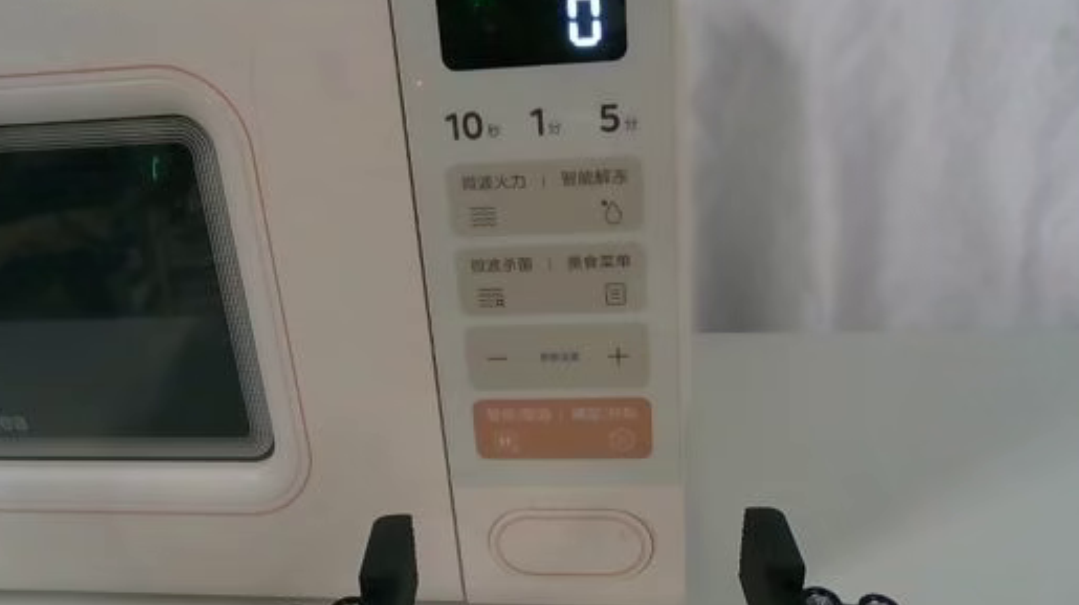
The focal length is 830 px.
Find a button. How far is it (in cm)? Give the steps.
Pixel: (533, 541)
Endpoints: (491, 543), (652, 543)
Span in the image = 652 - 491 = 161 px
Actual span ≈ 5.6 cm
Depth = focal length × actual span / span in the image = 830 × 5.6 / 161 = 28.9 cm
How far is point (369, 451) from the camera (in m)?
0.28
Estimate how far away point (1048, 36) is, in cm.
52.7
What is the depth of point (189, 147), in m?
0.26
